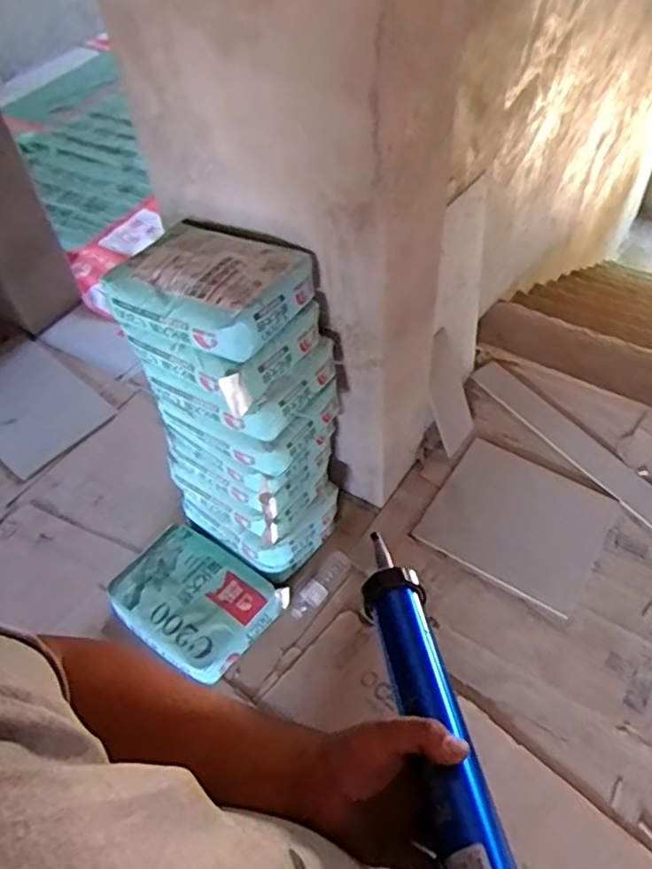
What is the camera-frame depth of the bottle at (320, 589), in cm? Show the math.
Edge pixels: (347, 557), (292, 616)
Physical span parallel to the image plane ≈ 22.3 cm
Span in the image = √((347 - 292)² + (616 - 557)²) = 81 px
Focal length ≈ 640 px
Depth = focal length × physical span / span in the image = 640 × 22.3 / 81 = 176.2 cm
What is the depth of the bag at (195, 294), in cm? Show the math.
Edge pixels: (109, 271), (298, 313)
Physical span parallel to the image plane ≈ 40.9 cm
Span in the image = √((298 - 109)² + (313 - 271)²) = 194 px
Depth = focal length × physical span / span in the image = 640 × 40.9 / 194 = 134.9 cm
